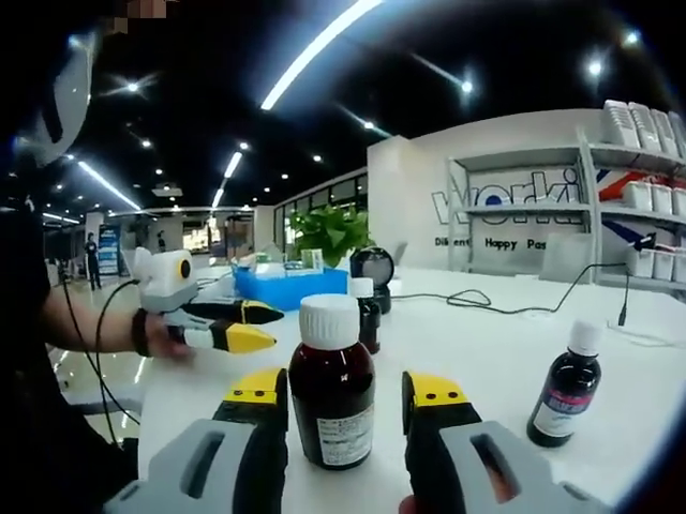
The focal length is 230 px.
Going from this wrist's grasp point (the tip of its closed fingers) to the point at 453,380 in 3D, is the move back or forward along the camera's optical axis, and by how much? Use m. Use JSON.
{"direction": "forward", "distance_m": 0.078}

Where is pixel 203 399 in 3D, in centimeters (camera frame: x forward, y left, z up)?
(15.9, 14.8, -13.6)

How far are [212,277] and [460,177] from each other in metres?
2.71

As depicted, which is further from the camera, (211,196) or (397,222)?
(211,196)

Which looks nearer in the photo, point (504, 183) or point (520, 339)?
point (520, 339)

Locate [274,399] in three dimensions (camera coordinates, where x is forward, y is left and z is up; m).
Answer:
(0.073, 0.030, -0.053)

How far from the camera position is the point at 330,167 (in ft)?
15.18

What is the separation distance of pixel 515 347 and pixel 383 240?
322.4 cm

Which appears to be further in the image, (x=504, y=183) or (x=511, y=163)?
(x=504, y=183)

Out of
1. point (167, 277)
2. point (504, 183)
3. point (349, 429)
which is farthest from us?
point (504, 183)

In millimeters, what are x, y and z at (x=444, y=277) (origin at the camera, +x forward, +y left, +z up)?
(883, -379, -60)

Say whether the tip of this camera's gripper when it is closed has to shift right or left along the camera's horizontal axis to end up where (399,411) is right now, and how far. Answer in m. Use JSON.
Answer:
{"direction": "right", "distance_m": 0.030}

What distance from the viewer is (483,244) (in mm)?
2367

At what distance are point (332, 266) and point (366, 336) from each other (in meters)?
0.56

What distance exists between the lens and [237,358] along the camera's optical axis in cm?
25.7

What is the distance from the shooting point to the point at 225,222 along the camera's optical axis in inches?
219.66

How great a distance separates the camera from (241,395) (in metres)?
0.07

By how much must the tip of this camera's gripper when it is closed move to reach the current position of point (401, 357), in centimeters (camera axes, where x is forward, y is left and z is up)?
(14.7, -5.3, -6.7)

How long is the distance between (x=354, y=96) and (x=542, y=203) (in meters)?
2.50

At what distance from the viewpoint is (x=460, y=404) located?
0.220 feet

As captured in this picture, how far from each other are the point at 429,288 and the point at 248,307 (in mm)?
564

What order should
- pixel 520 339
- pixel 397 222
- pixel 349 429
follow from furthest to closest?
pixel 397 222 → pixel 520 339 → pixel 349 429

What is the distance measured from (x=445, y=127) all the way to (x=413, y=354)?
3.43 meters

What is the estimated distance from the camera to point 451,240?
2.18 m

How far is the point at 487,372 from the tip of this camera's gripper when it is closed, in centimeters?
18.1

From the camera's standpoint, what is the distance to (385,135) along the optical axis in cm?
318.2

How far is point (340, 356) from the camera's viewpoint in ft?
0.32
